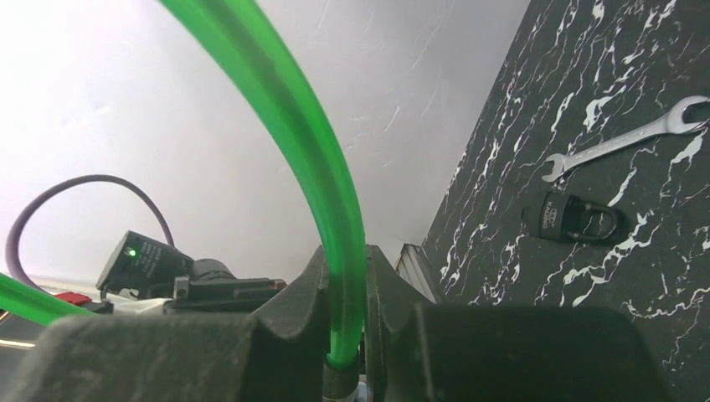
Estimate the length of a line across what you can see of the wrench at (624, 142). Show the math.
Physical span ≈ 15.8 cm
Edge pixels: (542, 177), (682, 118)
Span in pixels = √((682 − 542)² + (177 − 118)²) = 152 px
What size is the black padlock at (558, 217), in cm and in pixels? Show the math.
Physical span ≈ 11.2 cm
Edge pixels: (523, 210), (619, 229)
Span in pixels = √((619 − 523)² + (229 − 210)²) = 98 px
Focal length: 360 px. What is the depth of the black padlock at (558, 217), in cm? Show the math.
Distance = focal length × physical span ÷ span in pixels = 360 × 11.2 ÷ 98 = 41.1 cm
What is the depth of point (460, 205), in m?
0.668
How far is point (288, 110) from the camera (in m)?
0.077
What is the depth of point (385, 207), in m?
0.805
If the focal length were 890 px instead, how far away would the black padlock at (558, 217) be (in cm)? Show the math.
Distance = focal length × physical span ÷ span in pixels = 890 × 11.2 ÷ 98 = 101.7 cm
